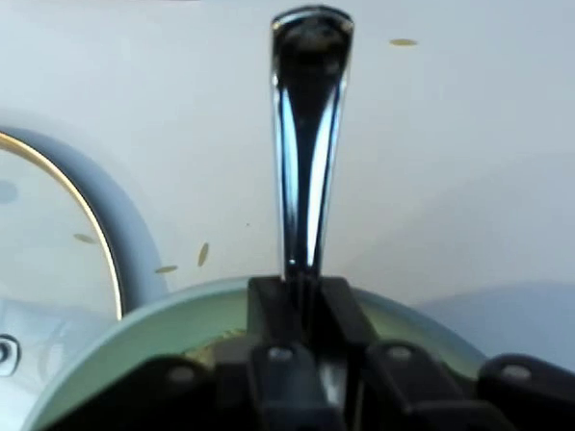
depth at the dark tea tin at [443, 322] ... can't see any dark tea tin
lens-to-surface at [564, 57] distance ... 25.7 centimetres
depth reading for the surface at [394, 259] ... 25.2 centimetres
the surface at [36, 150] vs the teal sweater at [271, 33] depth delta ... teal sweater not visible
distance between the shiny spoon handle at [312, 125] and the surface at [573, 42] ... 13.7 centimetres
